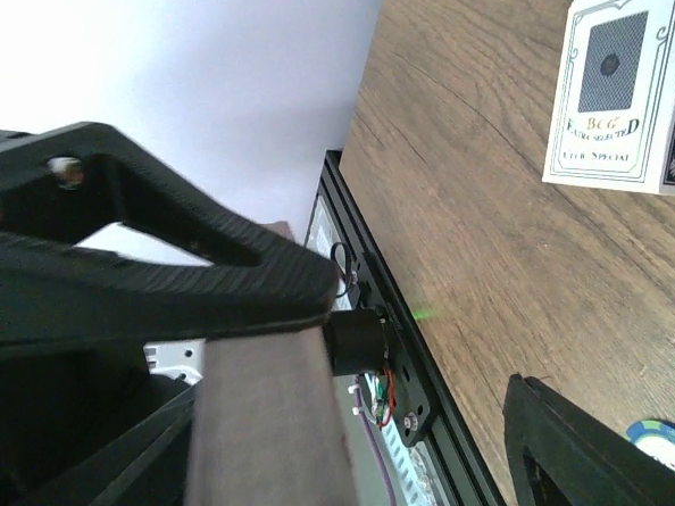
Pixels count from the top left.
Pushing the chip near (663, 440) from its left side in the image, would it travel toward the edge or the middle of the photo?
[1] the edge
[2] the middle

[1] the edge

Which gripper side, right or left, should face the chip near (663, 440) for a sideways push, as the camera sees it?
[1] right
[2] left

[1] right

